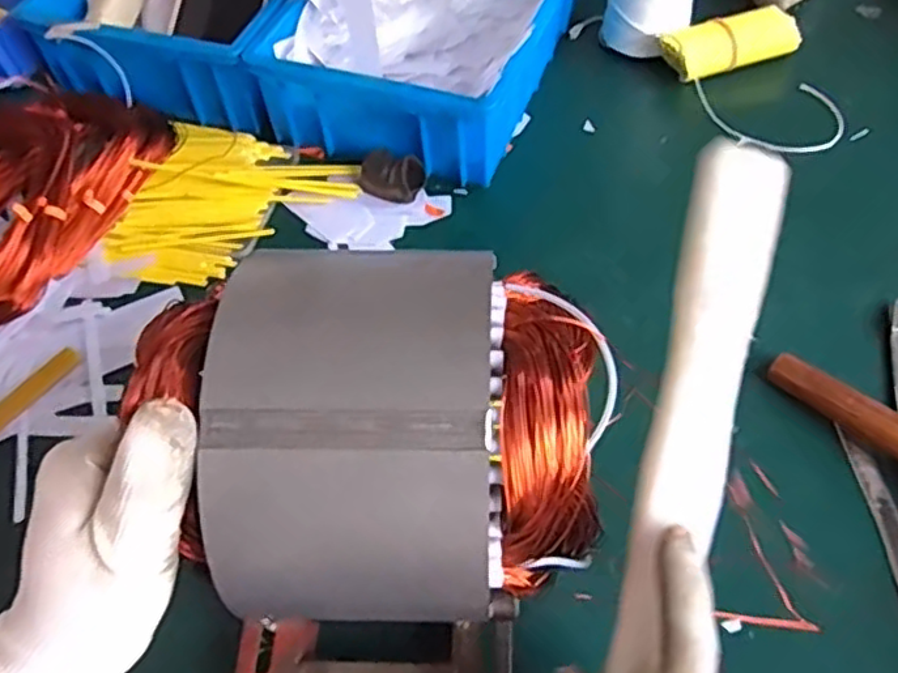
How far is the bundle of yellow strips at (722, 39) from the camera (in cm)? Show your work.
Edges: (665, 61), (796, 23)
Actual span ≈ 11.8 cm
Span in the image = √((796 − 665)² + (61 − 23)²) = 136 px
Focal length ≈ 770 px
Depth = focal length × actual span / span in the image = 770 × 11.8 / 136 = 66.8 cm
